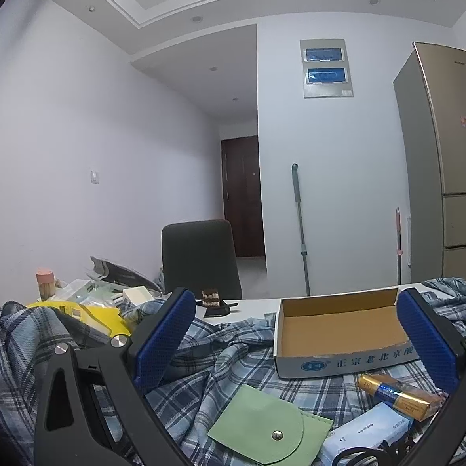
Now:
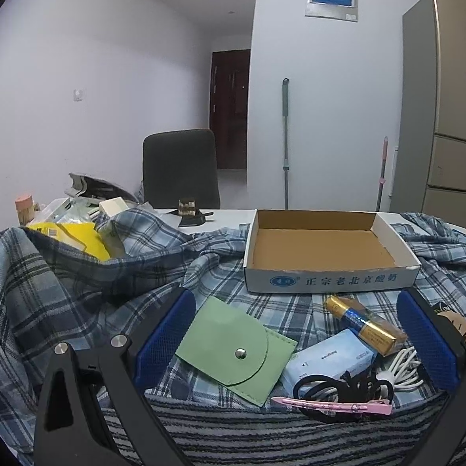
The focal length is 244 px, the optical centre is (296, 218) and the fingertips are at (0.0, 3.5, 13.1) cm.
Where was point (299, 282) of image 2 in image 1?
[330, 365]
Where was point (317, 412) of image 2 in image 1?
out of view
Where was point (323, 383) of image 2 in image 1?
[361, 454]
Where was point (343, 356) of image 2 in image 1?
[379, 428]
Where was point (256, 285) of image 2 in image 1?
[287, 372]
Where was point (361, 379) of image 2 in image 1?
[399, 445]
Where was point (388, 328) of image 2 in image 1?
[421, 395]
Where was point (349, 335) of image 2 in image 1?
[384, 407]
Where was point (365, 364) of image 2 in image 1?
[402, 431]
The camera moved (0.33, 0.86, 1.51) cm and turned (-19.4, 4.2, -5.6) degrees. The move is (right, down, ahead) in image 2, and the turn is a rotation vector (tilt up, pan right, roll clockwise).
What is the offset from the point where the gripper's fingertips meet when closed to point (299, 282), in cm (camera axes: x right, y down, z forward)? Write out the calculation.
Same point in image 1: (330, 365)
Lens distortion: too large to triangulate
Depth by eye ≈ 29.4 cm
Right of the camera ≈ 0.5 cm
Down from the camera ≈ 7.9 cm
Offset = (right, down, depth) - fingertips = (0.5, 7.9, 29.4) - (0.0, 3.5, 13.1) = (0.5, 4.4, 16.3) cm
Would the fingertips close on that exact spot? no
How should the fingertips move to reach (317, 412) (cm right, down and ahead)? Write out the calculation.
Same point in image 1: out of view, so can't triangulate
Depth by eye ≈ 13.8 cm
Right of the camera ≈ 1.6 cm
Down from the camera ≈ 14.4 cm
Offset = (right, down, depth) - fingertips = (1.6, 14.4, 13.8) - (0.0, 3.5, 13.1) = (1.6, 10.9, 0.7) cm
Would the fingertips close on that exact spot? no
